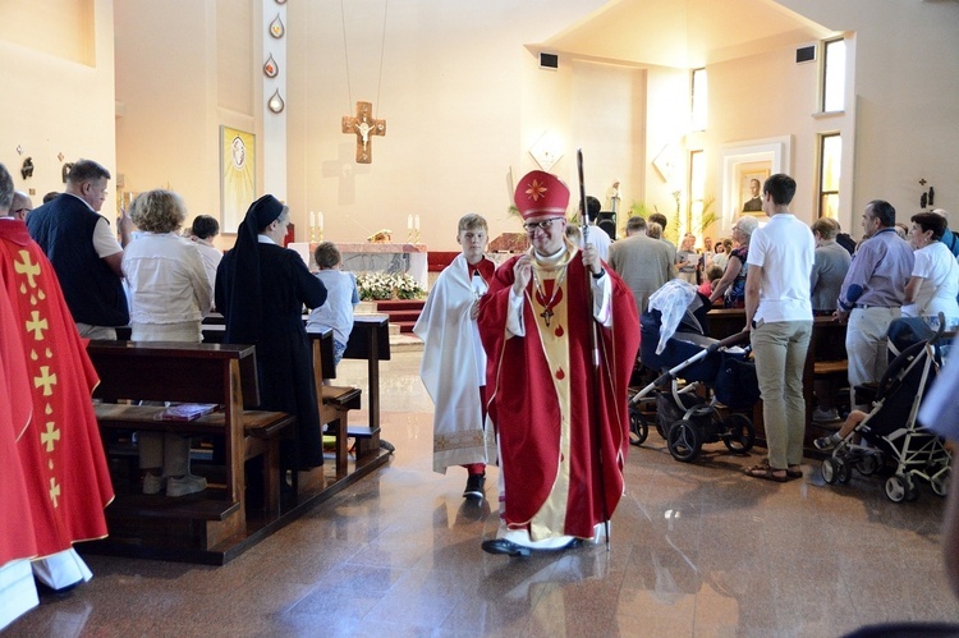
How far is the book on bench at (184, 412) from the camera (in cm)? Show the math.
Endpoints: (159, 413), (212, 412)
Actual size ≈ 25.2 cm
Apparent size = √((212 − 159)² + (413 − 412)²) = 53 px
Focal length ≈ 950 px
Depth = focal length × actual size / apparent size = 950 × 25.2 / 53 = 451.7 cm
